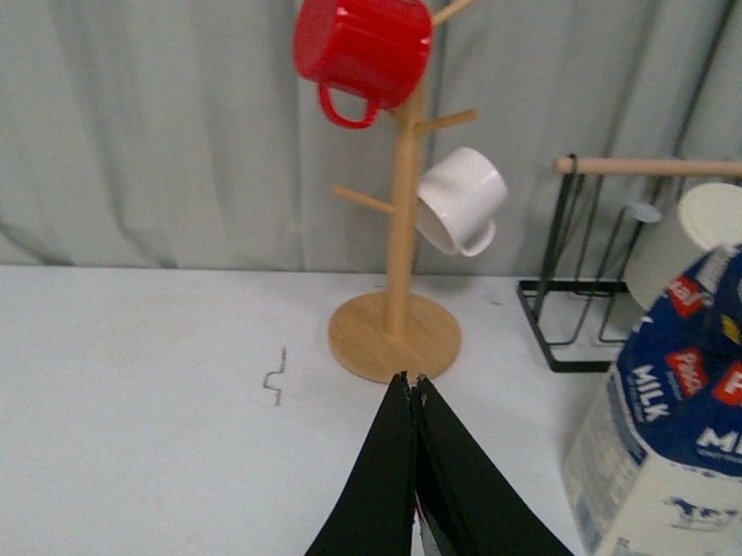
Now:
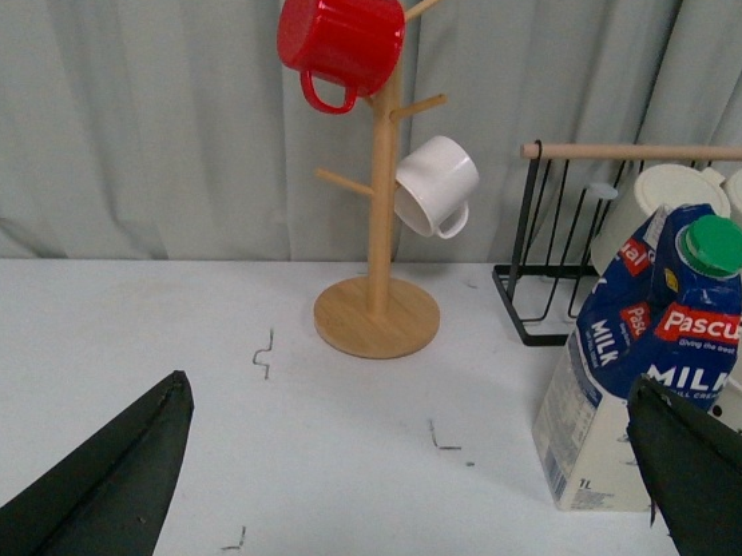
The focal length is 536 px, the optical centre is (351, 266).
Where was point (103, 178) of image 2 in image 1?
[109, 186]
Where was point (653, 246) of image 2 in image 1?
[709, 289]
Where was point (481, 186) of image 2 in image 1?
[509, 200]
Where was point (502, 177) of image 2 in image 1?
[530, 189]
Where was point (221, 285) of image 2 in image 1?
[231, 298]
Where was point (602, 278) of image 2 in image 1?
[647, 316]
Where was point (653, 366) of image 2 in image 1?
[709, 429]
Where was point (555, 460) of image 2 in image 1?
[589, 511]
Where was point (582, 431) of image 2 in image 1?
[622, 487]
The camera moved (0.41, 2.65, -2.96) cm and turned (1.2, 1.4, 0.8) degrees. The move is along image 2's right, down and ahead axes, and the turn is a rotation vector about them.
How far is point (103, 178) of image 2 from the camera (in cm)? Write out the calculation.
In image 1: (109, 186)
Lens distortion: small
With the camera's turn undone = (109, 186) rotated by (-1.2, -1.4, -0.8) degrees = (93, 200)
Shift in y = 200 - 178 = 22 px
Pixels from centre = 200 - 266 = -66 px
Depth = (focal length * move down - pixels from centre * move ahead) / shift = (536 * 2.65 - (-66) * (-2.96)) / 22 = (1420.4 - 195.36) / 22 = 1225.04 / 22 = 55.7 cm
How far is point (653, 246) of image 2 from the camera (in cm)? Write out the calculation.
In image 1: (709, 289)
Lens distortion: small
With the camera's turn undone = (709, 289) rotated by (-1.2, -1.4, -0.8) degrees = (691, 295)
Shift in y = 295 - 246 = 49 px
Pixels from centre = 295 - 266 = 29 px
Depth = (focal length * move down - pixels from centre * move ahead) / shift = (536 * 2.65 - 29 * (-2.96)) / 49 = (1420.4 - (-85.84)) / 49 = 1506.24 / 49 = 30.7 cm
